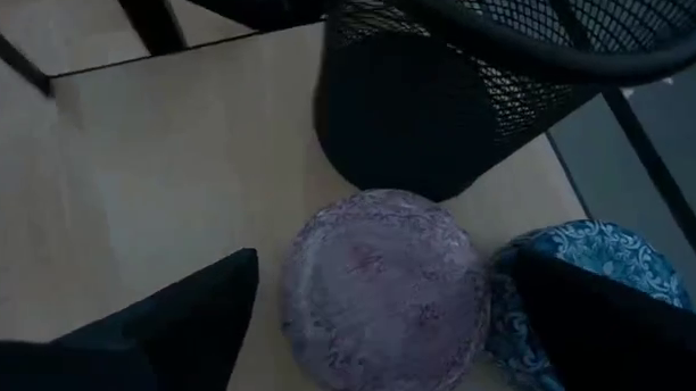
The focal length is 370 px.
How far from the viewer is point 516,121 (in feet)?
0.303

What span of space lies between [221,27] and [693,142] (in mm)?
1365

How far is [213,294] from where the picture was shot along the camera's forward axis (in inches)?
3.07

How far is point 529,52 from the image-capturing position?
0.230ft

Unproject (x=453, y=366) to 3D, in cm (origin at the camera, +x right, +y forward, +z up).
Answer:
(2.5, 8.8, -4.1)

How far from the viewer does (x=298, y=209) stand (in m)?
0.144

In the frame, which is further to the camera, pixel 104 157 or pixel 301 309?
pixel 104 157

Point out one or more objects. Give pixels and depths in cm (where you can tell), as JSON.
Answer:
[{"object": "blue patterned disc", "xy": [620, 256], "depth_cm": 11.3}, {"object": "purple round disc", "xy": [381, 292]}, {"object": "board", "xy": [155, 163], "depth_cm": 14.1}, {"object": "black mesh cup", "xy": [461, 96]}]

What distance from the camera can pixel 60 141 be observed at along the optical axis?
0.603 ft

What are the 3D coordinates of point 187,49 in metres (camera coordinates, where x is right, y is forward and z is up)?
(-0.068, 0.157, 0.062)

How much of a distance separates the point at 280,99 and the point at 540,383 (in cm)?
13.3

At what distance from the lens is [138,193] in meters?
0.137

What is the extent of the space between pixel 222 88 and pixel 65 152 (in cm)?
9.7

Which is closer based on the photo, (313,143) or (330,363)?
(330,363)

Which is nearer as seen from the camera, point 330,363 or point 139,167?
point 330,363

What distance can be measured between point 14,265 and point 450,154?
19.7 centimetres

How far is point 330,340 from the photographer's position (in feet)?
0.281

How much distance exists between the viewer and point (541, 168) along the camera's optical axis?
0.163 m
